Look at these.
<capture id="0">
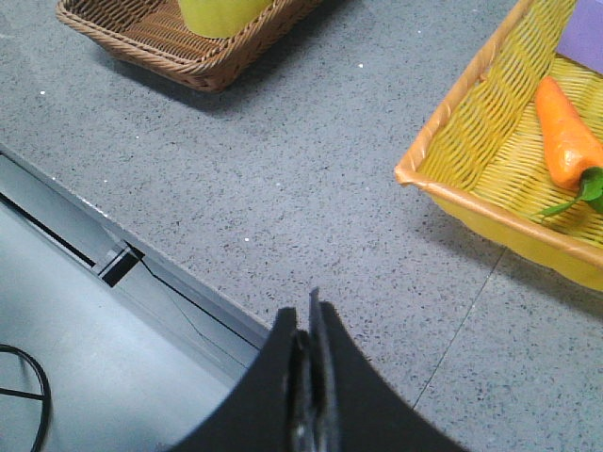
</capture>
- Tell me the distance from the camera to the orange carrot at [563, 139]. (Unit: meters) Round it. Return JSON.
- {"answer_m": 0.35}
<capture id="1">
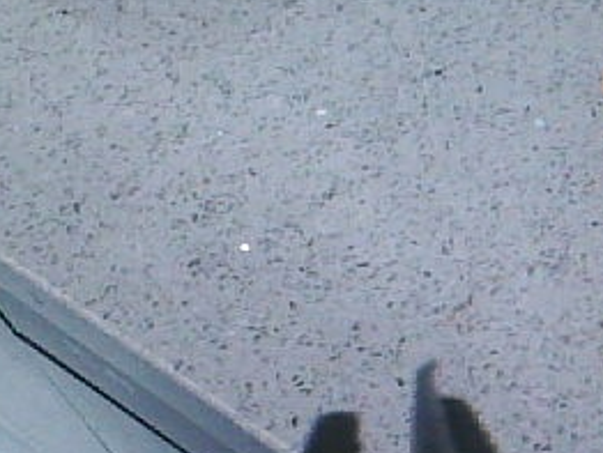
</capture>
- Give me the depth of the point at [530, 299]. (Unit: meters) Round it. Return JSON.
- {"answer_m": 0.36}
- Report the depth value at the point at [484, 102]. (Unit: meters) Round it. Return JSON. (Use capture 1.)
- {"answer_m": 0.41}
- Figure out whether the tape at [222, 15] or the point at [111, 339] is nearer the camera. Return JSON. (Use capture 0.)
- {"answer": "tape at [222, 15]"}
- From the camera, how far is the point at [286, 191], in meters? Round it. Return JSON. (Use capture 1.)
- {"answer_m": 0.40}
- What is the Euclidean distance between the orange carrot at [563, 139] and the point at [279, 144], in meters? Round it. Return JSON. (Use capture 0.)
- {"answer_m": 0.24}
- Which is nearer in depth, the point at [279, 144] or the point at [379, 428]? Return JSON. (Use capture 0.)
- {"answer": "point at [379, 428]"}
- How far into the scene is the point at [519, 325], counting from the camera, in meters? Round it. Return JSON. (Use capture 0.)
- {"answer_m": 0.32}
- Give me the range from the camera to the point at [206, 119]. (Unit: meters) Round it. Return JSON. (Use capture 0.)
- {"answer_m": 0.48}
